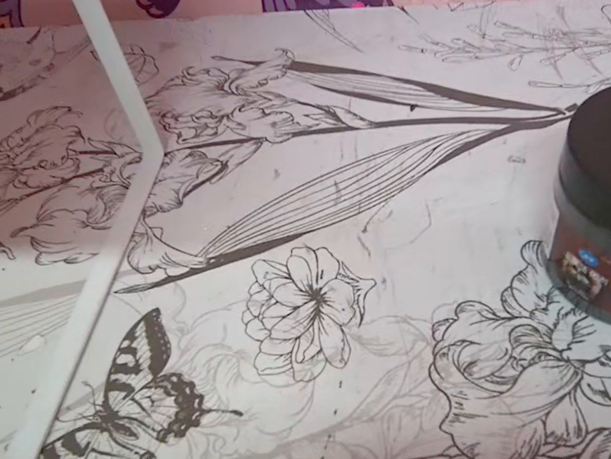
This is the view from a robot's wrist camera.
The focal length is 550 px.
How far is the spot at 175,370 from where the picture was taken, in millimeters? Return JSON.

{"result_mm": 222}

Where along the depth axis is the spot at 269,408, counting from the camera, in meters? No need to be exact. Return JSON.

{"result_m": 0.21}

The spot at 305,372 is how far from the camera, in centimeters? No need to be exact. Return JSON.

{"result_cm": 21}

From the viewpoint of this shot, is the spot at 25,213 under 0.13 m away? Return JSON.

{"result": false}

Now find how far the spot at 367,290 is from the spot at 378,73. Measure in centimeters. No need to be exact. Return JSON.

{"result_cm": 16}

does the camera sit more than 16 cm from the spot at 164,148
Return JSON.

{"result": true}

